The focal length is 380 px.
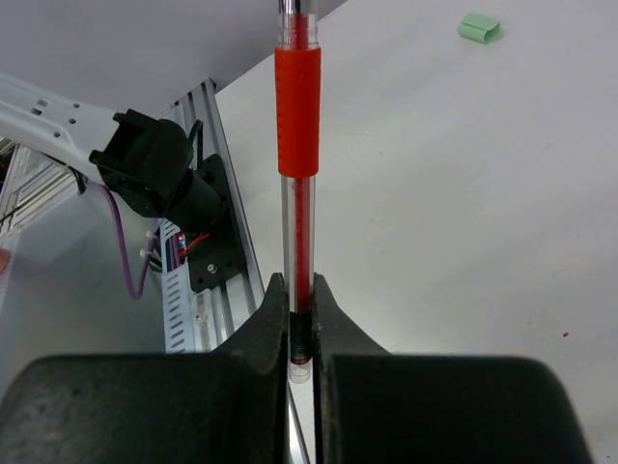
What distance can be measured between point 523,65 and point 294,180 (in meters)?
0.380

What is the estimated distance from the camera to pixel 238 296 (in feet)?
1.306

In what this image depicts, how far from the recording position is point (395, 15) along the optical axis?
499 millimetres

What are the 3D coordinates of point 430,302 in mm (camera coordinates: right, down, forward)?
(99, 55, 303)

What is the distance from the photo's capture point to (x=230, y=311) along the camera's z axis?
394 mm

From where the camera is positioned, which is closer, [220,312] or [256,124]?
[220,312]

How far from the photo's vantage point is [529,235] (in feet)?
0.953

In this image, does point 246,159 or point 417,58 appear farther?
point 246,159

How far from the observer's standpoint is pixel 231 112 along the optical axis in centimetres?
57.3

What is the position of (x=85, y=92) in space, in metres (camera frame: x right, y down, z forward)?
(-0.366, -0.232, 0.616)

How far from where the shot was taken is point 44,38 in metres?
0.544

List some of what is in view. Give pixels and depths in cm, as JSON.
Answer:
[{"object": "mint green cap", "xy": [480, 27], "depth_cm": 39.7}, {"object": "red pen", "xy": [296, 174], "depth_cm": 9.3}]

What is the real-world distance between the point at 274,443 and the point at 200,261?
391 mm

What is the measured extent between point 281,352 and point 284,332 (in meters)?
0.012

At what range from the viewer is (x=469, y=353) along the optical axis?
0.272 meters

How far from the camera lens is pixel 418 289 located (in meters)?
0.312

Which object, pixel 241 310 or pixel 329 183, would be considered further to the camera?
pixel 329 183

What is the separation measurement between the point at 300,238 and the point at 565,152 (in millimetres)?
303
